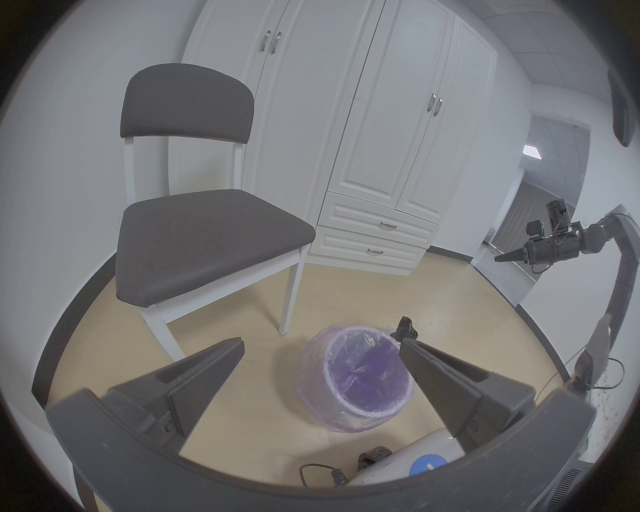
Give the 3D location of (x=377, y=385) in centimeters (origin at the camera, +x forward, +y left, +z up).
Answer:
(37.2, -15.1, -33.5)

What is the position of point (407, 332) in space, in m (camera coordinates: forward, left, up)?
(0.585, -0.336, -0.289)

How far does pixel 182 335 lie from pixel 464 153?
161.9cm

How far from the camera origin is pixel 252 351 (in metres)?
0.526

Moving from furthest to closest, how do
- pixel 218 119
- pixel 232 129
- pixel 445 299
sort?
1. pixel 445 299
2. pixel 232 129
3. pixel 218 119

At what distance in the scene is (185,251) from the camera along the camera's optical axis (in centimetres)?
21.8

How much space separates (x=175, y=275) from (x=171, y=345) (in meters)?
0.158

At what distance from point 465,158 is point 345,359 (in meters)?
1.207

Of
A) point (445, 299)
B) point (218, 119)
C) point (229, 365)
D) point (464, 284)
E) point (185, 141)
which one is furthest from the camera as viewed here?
point (464, 284)

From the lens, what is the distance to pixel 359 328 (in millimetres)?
433

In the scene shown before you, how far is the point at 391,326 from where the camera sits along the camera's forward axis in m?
0.776

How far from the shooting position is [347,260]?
1.069m

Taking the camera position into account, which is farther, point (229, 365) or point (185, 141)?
point (185, 141)

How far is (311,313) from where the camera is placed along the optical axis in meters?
0.743

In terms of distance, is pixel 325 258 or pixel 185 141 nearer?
pixel 185 141

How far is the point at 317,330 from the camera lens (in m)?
0.676

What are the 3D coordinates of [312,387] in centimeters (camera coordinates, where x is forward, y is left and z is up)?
(33.1, 1.6, -29.2)

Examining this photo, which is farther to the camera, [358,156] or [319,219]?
[319,219]

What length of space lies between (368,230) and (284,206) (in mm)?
472

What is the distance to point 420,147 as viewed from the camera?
708 millimetres

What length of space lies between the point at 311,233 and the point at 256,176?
0.536m

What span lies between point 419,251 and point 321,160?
2.866ft

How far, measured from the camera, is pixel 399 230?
974 millimetres
